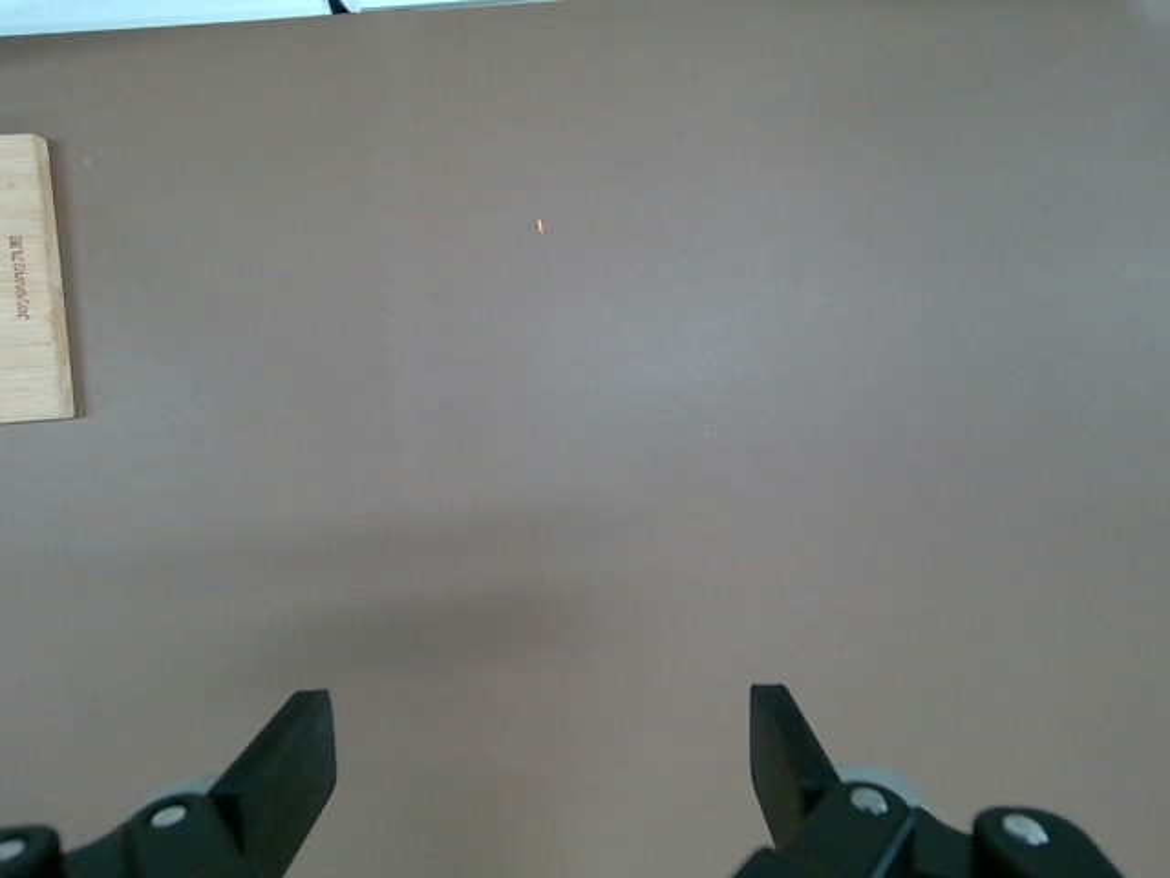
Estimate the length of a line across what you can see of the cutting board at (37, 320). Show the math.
Actual span ≈ 23.8 cm
Edge pixels: (37, 138), (37, 419)
Apparent span = 419 − 138 = 281 px
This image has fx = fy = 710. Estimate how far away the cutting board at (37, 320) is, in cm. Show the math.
Depth = focal length × actual span ÷ apparent span = 710 × 23.8 ÷ 281 = 60.1 cm
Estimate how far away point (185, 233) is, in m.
0.61
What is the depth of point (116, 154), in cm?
60.3
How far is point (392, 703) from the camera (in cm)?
61.9
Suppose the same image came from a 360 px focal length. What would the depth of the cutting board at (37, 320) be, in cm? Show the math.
Depth = focal length × actual span ÷ apparent span = 360 × 23.8 ÷ 281 = 30.5 cm
